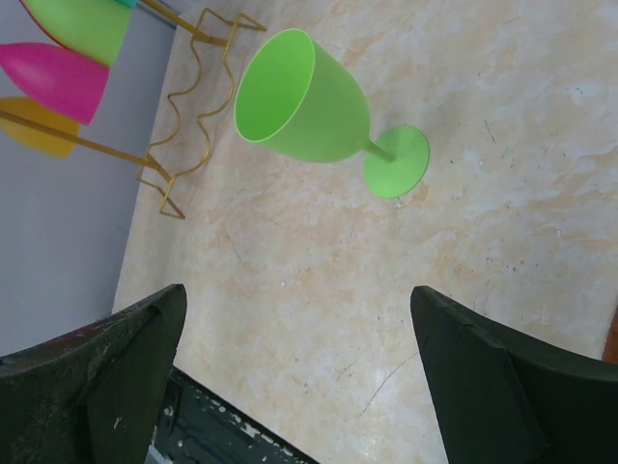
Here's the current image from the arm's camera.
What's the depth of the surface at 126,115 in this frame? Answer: 84.8cm
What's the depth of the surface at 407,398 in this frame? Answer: 32.3cm
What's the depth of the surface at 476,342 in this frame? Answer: 9.3cm
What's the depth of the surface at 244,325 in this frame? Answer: 49.1cm
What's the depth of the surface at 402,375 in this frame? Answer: 33.1cm
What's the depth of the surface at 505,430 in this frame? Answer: 8.1cm
